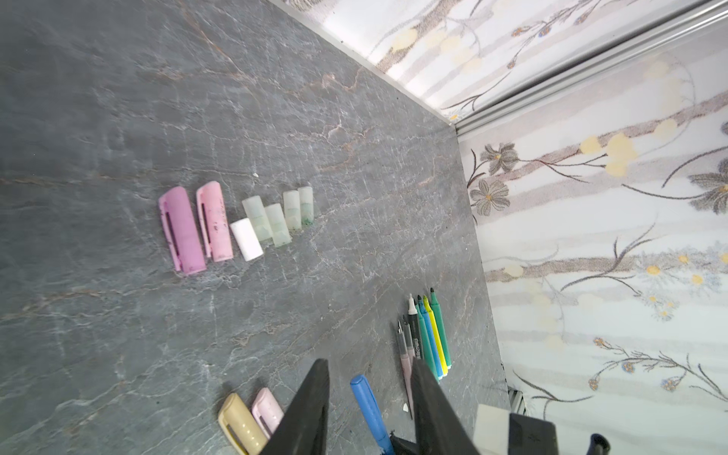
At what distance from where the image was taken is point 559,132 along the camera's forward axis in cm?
63.3

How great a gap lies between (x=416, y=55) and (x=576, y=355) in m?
0.750

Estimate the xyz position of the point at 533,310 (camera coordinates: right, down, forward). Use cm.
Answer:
(43.2, 21.5, 68.3)

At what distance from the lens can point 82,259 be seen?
145 millimetres

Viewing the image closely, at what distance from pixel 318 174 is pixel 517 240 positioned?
0.622 meters

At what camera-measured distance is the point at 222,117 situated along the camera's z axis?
22.2 centimetres

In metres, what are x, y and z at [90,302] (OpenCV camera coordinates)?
(-0.161, 0.041, 0.145)

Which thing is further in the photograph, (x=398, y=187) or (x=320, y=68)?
(x=398, y=187)

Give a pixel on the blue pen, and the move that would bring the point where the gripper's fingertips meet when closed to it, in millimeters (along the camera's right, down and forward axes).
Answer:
[368, 405], offset (-3, 89, 116)

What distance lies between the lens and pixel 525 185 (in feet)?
2.241

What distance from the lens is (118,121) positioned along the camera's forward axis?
168 millimetres

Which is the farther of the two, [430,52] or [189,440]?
[430,52]

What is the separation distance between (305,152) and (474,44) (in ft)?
1.382

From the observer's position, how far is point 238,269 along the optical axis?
0.685 ft

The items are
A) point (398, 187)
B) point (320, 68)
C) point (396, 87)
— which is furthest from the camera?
point (396, 87)

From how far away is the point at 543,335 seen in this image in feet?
2.199

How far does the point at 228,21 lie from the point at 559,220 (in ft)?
2.444

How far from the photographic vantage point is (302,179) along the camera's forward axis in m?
0.275
